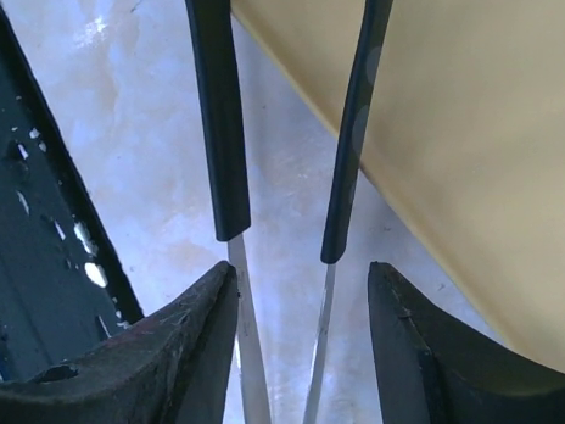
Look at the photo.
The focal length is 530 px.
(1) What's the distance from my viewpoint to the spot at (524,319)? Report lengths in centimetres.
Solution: 18.8 cm.
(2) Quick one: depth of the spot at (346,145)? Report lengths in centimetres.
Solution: About 18.3 cm from the camera.
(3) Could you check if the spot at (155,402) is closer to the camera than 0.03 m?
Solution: no
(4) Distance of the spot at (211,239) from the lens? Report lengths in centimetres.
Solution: I'd say 21.8 cm.
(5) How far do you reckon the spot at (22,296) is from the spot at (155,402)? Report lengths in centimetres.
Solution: It's about 18.9 cm.
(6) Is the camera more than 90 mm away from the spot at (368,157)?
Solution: yes
